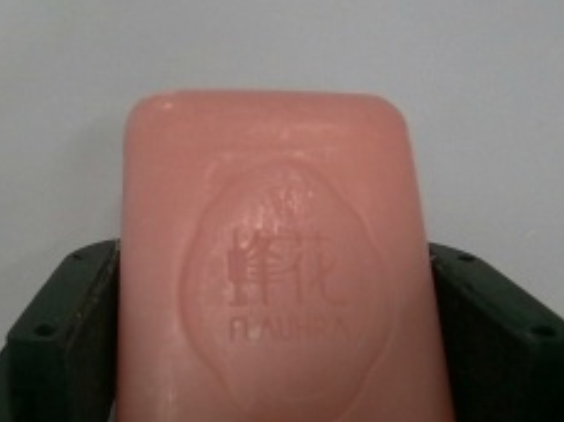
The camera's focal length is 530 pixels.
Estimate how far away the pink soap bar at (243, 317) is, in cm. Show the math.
Physical size ≈ 4.8 cm
Edges: (121, 317), (435, 317)
Apparent size = 435 − 121 = 314 px
Distance = focal length × physical size / apparent size = 530 × 4.8 / 314 = 8.1 cm
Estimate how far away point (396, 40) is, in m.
0.14
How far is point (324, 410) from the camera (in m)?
0.07
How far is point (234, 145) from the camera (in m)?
0.09
